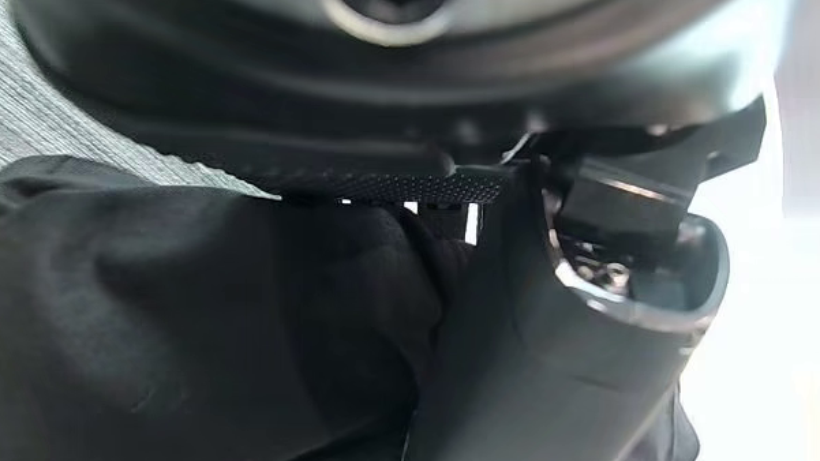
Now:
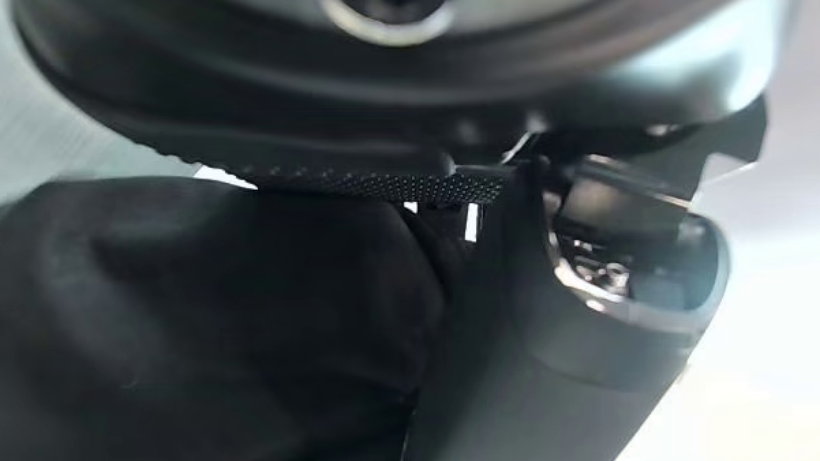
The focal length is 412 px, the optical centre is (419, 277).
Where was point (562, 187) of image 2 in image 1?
on the gripper
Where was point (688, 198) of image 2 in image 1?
on the gripper
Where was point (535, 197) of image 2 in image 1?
on the gripper
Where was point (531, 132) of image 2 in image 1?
on the gripper
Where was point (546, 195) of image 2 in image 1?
on the gripper
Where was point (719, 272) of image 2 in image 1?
on the gripper
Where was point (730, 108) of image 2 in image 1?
on the gripper
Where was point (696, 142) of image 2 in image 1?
on the gripper
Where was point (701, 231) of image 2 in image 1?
on the gripper
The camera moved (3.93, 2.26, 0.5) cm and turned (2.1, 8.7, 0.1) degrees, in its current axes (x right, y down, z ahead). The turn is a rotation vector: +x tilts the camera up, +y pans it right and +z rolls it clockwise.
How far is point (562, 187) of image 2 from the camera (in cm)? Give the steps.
Same point in image 1: it moves with the camera, so can't triangulate
Estimated depth ≈ 6.4 cm
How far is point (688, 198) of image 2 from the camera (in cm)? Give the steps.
Same point in image 1: it moves with the camera, so can't triangulate
Estimated depth ≈ 6.4 cm
